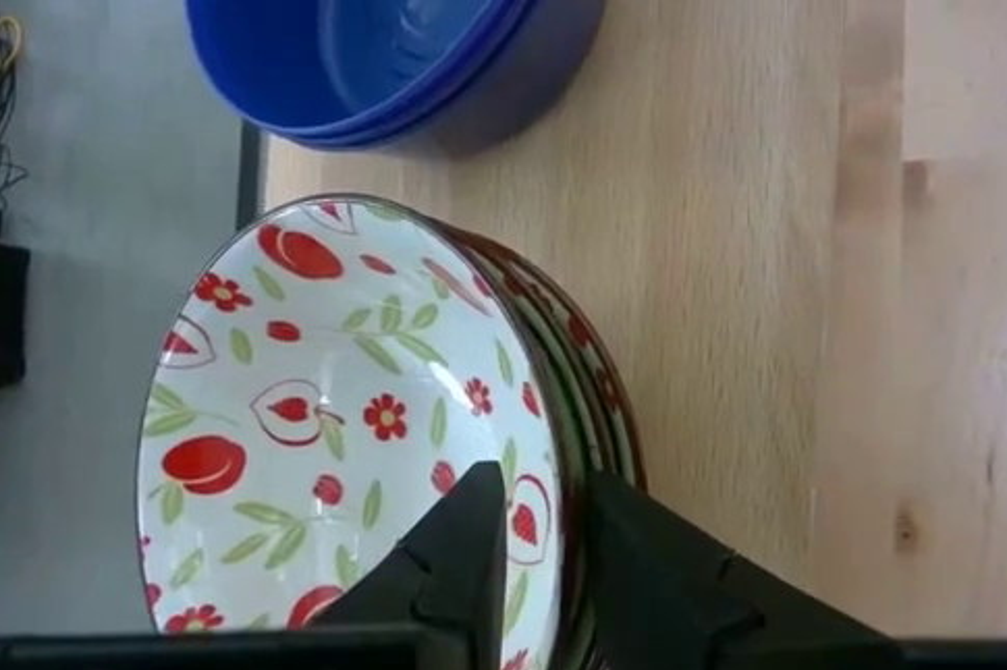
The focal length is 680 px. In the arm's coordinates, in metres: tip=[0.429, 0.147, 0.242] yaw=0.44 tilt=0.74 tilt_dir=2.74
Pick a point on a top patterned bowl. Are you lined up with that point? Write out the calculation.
Top patterned bowl: at (349, 384)
Going straight down, the gripper lands at: (719, 498)
Gap right in the picture ≈ -0.065 m
Gap up in the picture ≈ 0.027 m
Picture right, in the arm's axes = (cos(yaw), sin(yaw)) = (cos(0.44), sin(0.44)) = (0.905, 0.426)
Picture up, in the arm's axes = (-sin(yaw), cos(yaw)) = (-0.426, 0.905)
Move = gap right · picture right + gap up · picture up = -0.065 · (0.905, 0.426) + 0.027 · (-0.426, 0.905) = (-0.070, -0.003) m
New position = tip + move = (0.429, 0.147) + (-0.070, -0.003) = (0.359, 0.144) m
Distance to move = √((-0.070)² + (-0.003)²) = 0.070 m
Lined up (within 0.02 m)? 0.070 ≥ 0.02, so no
